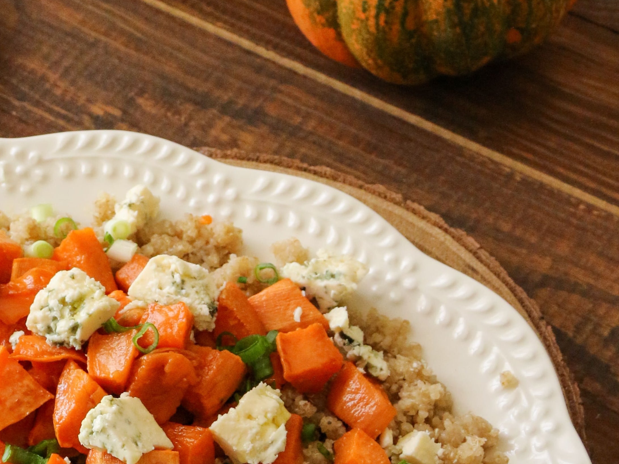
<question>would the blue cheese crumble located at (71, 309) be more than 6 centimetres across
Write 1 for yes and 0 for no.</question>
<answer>0</answer>
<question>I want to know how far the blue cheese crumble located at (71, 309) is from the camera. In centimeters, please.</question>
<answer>51.2</answer>
